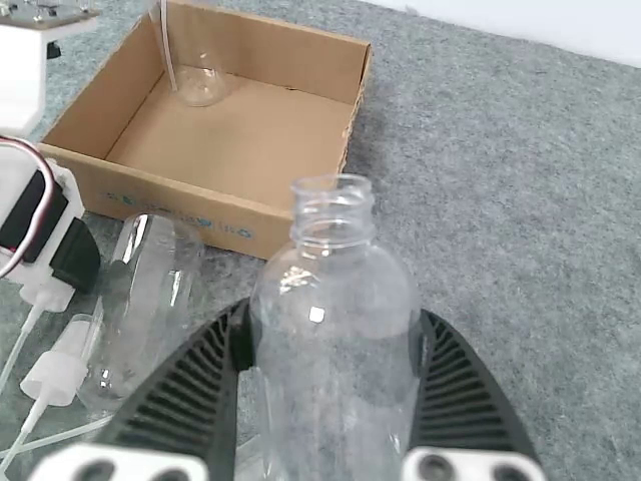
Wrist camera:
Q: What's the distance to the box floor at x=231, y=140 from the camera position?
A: approx. 333 millimetres
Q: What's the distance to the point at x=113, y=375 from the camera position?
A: approx. 237 millimetres
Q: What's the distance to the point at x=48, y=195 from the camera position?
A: approx. 190 millimetres
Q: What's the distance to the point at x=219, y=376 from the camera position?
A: approx. 101 millimetres
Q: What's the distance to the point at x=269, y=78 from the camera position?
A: approx. 358 millimetres
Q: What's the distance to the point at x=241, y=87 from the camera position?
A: approx. 362 millimetres
